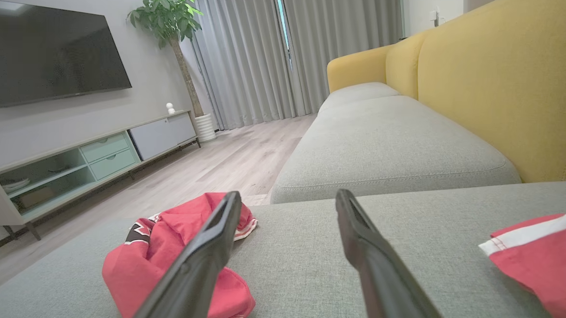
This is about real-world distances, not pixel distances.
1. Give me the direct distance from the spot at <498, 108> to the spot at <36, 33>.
2.84 metres.
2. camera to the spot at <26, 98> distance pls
1.67 metres.
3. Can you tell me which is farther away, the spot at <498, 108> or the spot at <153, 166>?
The spot at <153, 166>.
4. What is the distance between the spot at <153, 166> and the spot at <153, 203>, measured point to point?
1.26 metres.
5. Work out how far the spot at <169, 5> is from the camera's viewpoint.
2.85 metres.
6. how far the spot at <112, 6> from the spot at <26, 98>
1.48 metres.
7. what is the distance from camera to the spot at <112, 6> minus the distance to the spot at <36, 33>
0.78 metres.
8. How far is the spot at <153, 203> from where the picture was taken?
1.63 metres.
